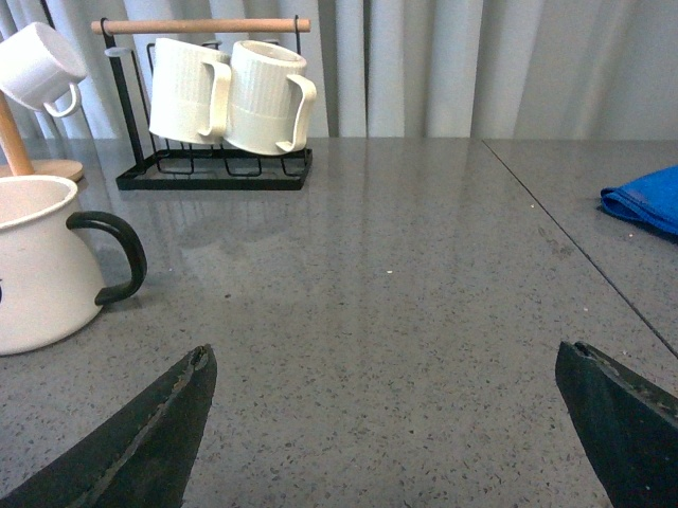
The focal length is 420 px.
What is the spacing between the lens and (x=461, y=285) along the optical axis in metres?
0.321

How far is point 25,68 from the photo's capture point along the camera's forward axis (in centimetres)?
45.1

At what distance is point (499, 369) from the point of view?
0.244 meters

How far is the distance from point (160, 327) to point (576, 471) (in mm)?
250

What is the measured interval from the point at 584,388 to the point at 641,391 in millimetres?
13

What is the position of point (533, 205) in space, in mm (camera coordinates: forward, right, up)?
(449, 207, 57)

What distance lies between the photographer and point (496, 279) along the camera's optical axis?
1.070 feet

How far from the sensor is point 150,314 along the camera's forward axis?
11.57 inches

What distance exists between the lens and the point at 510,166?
0.569m

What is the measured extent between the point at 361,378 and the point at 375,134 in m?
0.559

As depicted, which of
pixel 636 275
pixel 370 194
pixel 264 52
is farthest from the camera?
pixel 370 194

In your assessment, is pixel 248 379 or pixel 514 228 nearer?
pixel 248 379

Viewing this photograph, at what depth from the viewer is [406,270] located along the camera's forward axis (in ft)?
1.115

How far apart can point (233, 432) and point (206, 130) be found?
1.120ft

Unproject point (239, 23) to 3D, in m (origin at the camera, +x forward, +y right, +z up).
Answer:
(0.466, -0.111, 0.262)

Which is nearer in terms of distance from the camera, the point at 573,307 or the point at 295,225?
the point at 573,307

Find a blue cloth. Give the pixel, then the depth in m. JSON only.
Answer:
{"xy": [646, 195], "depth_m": 0.402}

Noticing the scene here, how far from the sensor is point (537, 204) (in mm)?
453
